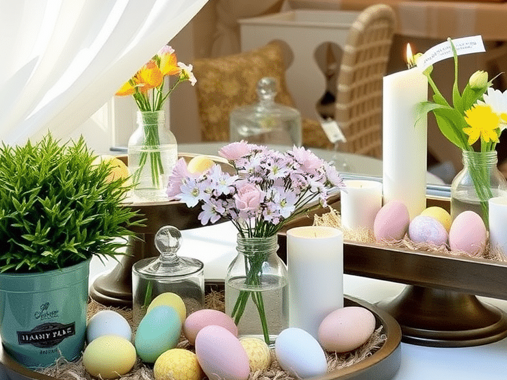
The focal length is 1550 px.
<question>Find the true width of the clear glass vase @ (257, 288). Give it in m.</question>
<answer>Approx. 0.07m.</answer>
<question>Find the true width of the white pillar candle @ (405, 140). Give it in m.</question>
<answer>Approx. 0.05m.</answer>
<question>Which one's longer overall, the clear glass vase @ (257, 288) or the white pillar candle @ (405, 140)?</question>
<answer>The white pillar candle.</answer>
